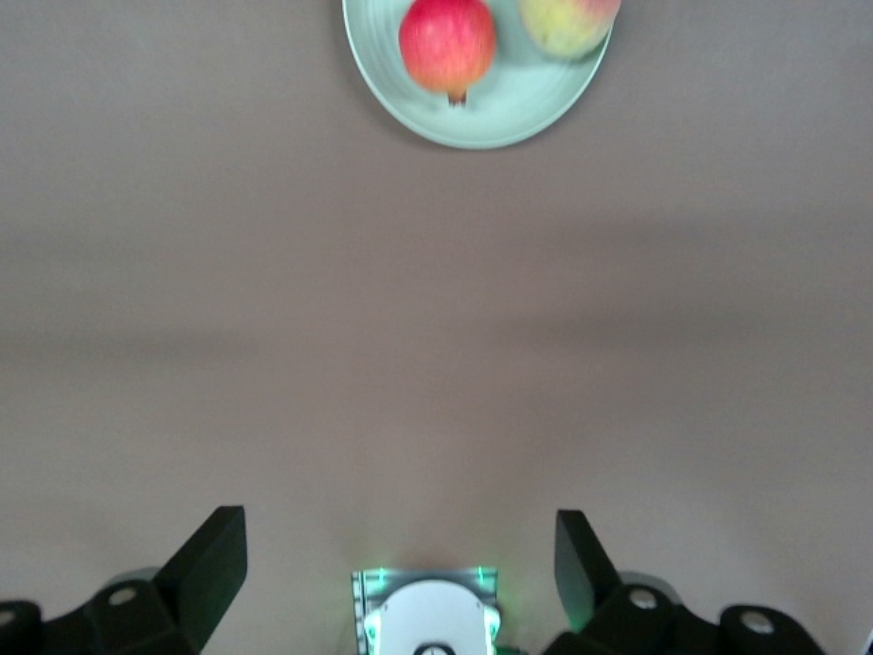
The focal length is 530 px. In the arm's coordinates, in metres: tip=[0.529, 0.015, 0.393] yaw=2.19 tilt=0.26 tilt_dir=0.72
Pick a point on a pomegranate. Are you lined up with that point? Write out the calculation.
Pomegranate: pixel (446, 34)
Spot straight below the gripper: (414, 248)
Offset right in the image ≈ 0.028 m
Offset up in the image ≈ 0.179 m
Image right, in the arm's axes = (cos(yaw), sin(yaw)) = (cos(2.19), sin(2.19)) = (-0.580, 0.814)
Image up, in the arm's axes = (-sin(yaw), cos(yaw)) = (-0.814, -0.580)
Move = offset right × image right + offset up × image up = 0.028 × (-0.580, 0.814) + 0.179 × (-0.814, -0.580) = (-0.162, -0.081) m
New position = tip + move = (0.529, 0.015) + (-0.162, -0.081) = (0.367, -0.066) m
Length of the move = √((-0.162)² + (-0.081)²) = 0.181 m
Lined up (within 0.02 m)? 0.181 ≥ 0.02, so no
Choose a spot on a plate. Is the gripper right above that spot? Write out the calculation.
Plate: pixel (525, 92)
Spot straight below the gripper: (414, 248)
Offset right in the image ≈ 0.102 m
Offset up in the image ≈ 0.143 m
Image right, in the arm's axes = (cos(yaw), sin(yaw)) = (cos(2.19), sin(2.19)) = (-0.580, 0.814)
Image up, in the arm's axes = (-sin(yaw), cos(yaw)) = (-0.814, -0.580)
Move = offset right × image right + offset up × image up = 0.102 × (-0.580, 0.814) + 0.143 × (-0.814, -0.580) = (-0.176, 0.000) m
New position = tip + move = (0.529, 0.015) + (-0.176, 0.000) = (0.353, 0.015) m
Length of the move = √((-0.176)² + 0.000²) = 0.176 m
Lined up (within 0.02 m)? 0.176 ≥ 0.02, so no
